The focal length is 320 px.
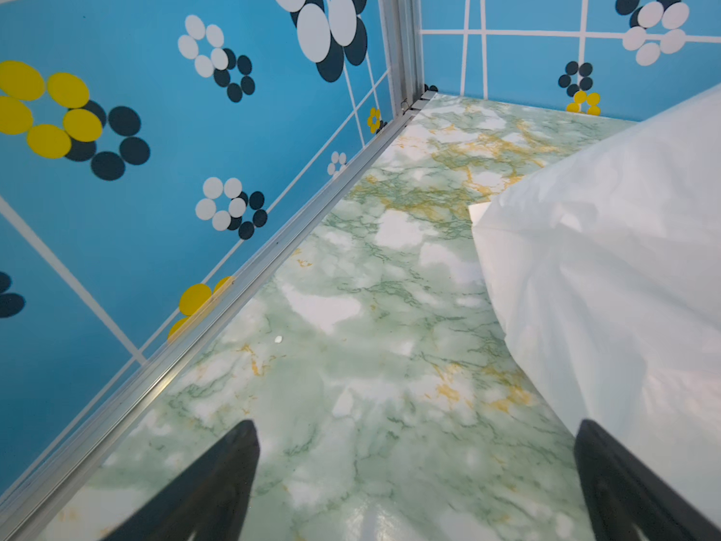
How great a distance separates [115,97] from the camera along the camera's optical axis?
0.745ft

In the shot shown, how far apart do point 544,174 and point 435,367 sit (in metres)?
0.12

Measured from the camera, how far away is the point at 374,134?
45.4cm

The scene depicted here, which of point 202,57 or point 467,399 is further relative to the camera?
point 202,57

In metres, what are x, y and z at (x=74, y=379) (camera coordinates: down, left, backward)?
(0.069, 0.193, -0.266)

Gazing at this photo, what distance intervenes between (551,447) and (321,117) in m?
0.35

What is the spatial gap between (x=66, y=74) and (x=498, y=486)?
311 mm

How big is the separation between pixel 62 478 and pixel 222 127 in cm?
23.9

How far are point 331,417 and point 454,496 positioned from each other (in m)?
0.07

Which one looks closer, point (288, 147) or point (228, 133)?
point (228, 133)

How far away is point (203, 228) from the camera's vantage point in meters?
0.30

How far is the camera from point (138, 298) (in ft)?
0.92

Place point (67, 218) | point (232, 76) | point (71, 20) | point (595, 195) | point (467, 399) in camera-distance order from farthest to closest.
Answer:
point (232, 76) → point (67, 218) → point (71, 20) → point (467, 399) → point (595, 195)

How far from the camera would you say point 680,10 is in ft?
0.82

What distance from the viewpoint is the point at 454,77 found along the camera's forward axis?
0.42m

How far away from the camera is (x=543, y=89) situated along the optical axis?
0.36 m

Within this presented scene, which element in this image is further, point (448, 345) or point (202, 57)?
point (202, 57)

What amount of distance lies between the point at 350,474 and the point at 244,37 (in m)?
0.31

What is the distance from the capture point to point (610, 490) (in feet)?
0.23

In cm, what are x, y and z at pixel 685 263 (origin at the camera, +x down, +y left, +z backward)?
(-0.1, -9.2, -7.8)

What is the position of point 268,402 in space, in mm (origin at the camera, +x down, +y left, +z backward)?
(72, 52, -208)

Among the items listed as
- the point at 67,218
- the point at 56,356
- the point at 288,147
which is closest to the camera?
the point at 67,218

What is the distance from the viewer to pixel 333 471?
0.582 ft
